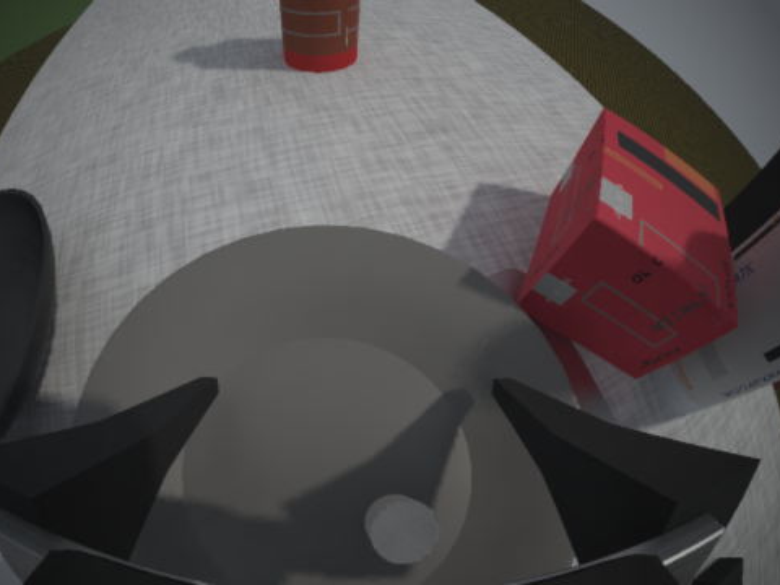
Where does the box at pixel <632, 254> sit laterally compared with the fingertips in cm?

right 9.2cm

What is the distance that the fingertips are from the cylinder at pixel <402, 528> in cm?

4.9cm

Would you say the spot at pixel <242, 34> is left or right of the gripper?

left

Does the spot at pixel <262, 241> appear on the left or right relative to the tool tip?

left

In 3D, how far are the fingertips from the plate at pixel <337, 411> in cm?

1.6cm

how far left-right is the spot at pixel <335, 264> relative to the hand
Report lengths in cm.

left 0.8cm

